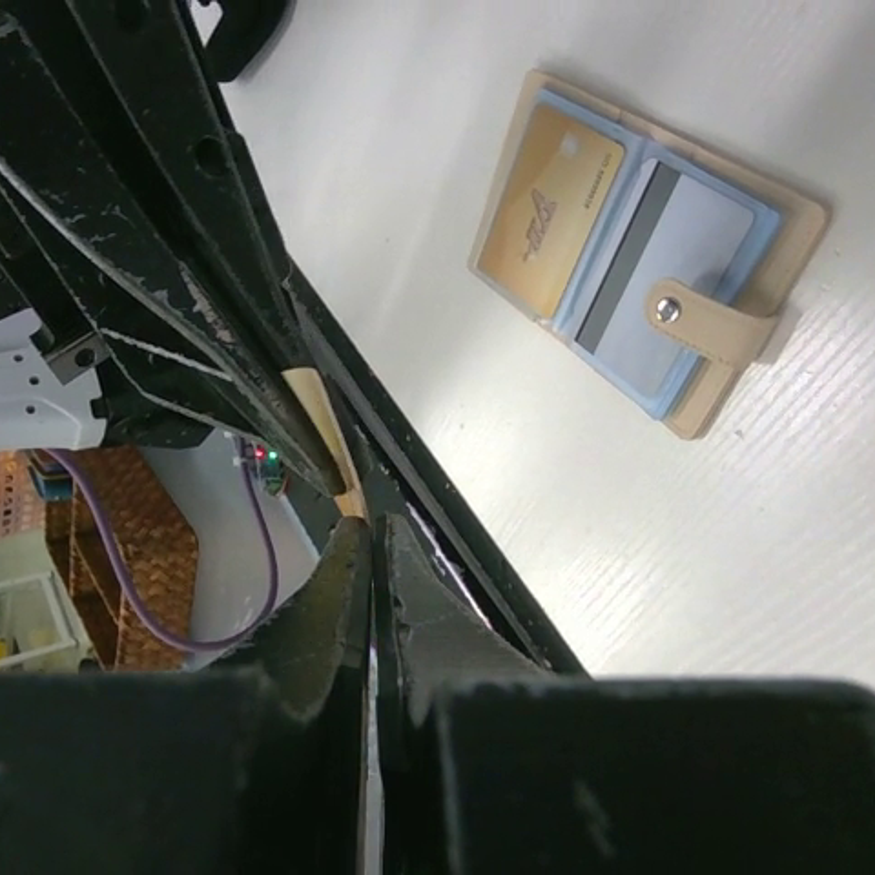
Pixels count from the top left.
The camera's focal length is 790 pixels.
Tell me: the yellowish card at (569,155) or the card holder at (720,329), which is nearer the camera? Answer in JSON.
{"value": "card holder"}
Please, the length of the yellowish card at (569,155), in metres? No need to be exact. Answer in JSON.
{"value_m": 0.08}
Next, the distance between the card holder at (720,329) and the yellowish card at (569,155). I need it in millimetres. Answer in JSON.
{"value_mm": 112}
